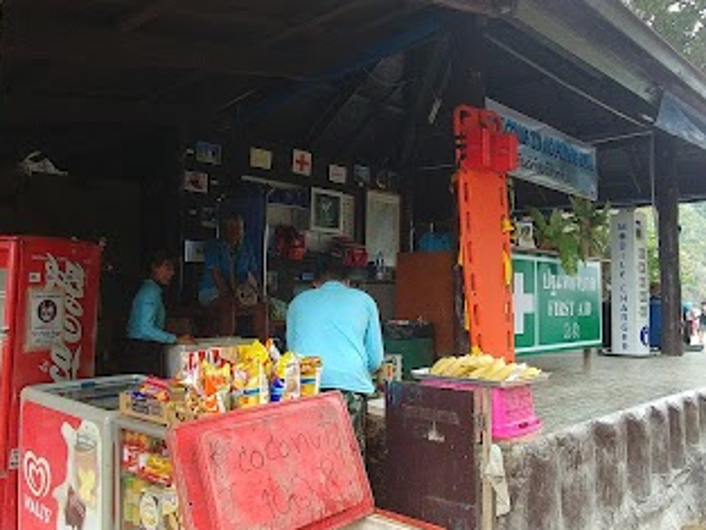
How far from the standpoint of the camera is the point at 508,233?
5600 mm

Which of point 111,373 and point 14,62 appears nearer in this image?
point 14,62

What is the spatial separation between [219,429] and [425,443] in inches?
67.0

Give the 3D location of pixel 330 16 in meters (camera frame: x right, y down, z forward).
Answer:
(-0.14, -1.65, 4.38)

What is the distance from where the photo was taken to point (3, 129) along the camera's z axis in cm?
758

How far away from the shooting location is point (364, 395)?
4.44 metres

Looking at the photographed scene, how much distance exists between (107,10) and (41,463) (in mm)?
2867

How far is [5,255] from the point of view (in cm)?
459

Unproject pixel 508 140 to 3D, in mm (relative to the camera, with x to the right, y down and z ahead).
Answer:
(1321, -1048, 5513)

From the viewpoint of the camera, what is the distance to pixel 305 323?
4428mm

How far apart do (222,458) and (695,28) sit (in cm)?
2386

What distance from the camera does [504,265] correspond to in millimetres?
5534

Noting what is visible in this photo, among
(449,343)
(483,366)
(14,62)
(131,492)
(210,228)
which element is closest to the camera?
(131,492)

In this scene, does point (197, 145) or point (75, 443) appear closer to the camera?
point (75, 443)

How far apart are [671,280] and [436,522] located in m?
7.46

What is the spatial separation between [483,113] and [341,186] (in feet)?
12.0

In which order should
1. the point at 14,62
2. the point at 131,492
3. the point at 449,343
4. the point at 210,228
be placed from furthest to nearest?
the point at 210,228 > the point at 449,343 > the point at 14,62 > the point at 131,492

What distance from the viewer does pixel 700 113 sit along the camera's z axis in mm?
7254

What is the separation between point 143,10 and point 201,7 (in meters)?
0.37

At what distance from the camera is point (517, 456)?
388 centimetres

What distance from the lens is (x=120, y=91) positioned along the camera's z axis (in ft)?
21.2

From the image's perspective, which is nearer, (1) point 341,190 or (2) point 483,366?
(2) point 483,366

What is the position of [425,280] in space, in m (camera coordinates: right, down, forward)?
(0.80, 0.17, 7.24)
